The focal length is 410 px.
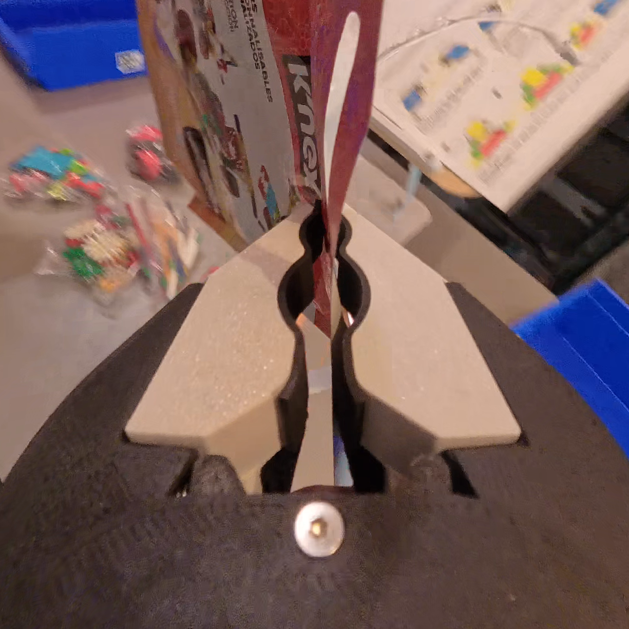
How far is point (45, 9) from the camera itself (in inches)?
26.05

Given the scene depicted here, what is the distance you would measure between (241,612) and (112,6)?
100.2cm

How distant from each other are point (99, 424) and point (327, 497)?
3.8 centimetres

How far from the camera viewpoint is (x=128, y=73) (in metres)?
0.67

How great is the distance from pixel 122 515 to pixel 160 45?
0.721 ft

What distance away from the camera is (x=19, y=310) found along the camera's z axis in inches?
17.71

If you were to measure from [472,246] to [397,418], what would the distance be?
651 mm

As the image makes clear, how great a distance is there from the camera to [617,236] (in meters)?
1.39

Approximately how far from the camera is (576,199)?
1354mm

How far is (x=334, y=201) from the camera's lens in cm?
10.6

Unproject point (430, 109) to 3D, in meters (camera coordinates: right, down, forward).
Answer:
(0.145, -0.258, 0.473)

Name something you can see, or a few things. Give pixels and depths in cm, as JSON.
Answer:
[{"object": "torn red toy package", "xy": [258, 18], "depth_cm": 12.4}]

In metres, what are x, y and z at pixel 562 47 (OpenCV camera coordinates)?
(0.287, -0.308, 0.420)

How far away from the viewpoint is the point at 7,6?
2.036 feet

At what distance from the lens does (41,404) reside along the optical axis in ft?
1.36
